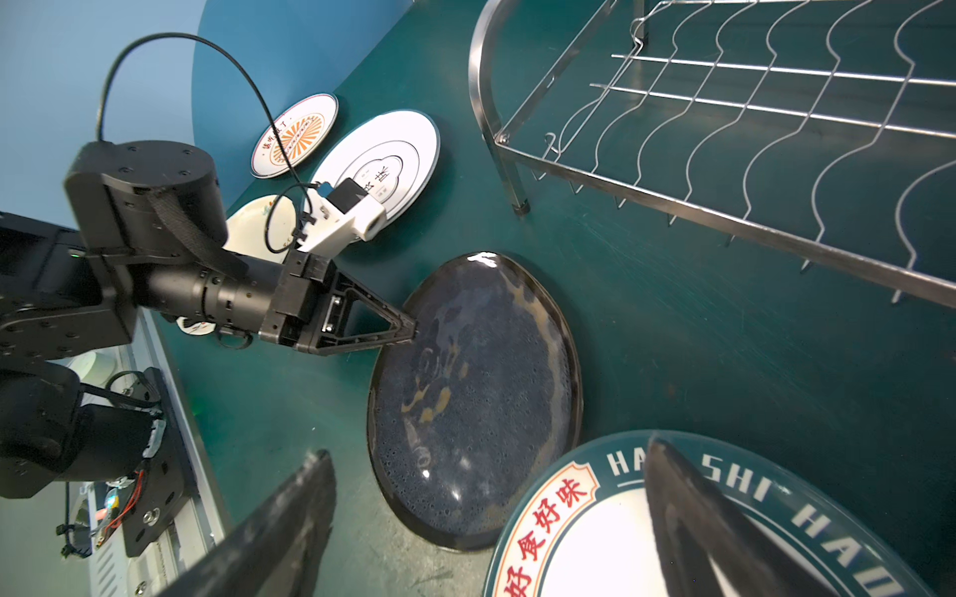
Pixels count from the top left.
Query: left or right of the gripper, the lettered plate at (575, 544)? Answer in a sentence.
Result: The lettered plate at (575, 544) is positioned to the gripper's right.
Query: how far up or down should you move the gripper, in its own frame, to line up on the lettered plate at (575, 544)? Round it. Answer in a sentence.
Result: The gripper's vertical error to the lettered plate at (575, 544), expressed in its own frame, is 0.13 m down.
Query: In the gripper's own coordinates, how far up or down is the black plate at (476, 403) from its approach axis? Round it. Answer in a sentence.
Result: For the arm to point straight at the black plate at (476, 403), its up/down shift in the tool frame is 0.11 m down.
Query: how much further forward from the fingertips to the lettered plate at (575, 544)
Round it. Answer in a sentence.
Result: Along where the gripper points, the separation between its tips and the lettered plate at (575, 544) is 0.05 m.
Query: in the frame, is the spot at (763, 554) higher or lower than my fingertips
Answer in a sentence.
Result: In the frame, the spot at (763, 554) appears lower than the fingertips.
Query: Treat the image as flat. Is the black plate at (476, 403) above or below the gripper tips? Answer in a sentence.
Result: In the image, the black plate at (476, 403) is above the gripper tips.
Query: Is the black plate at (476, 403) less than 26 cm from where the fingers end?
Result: yes
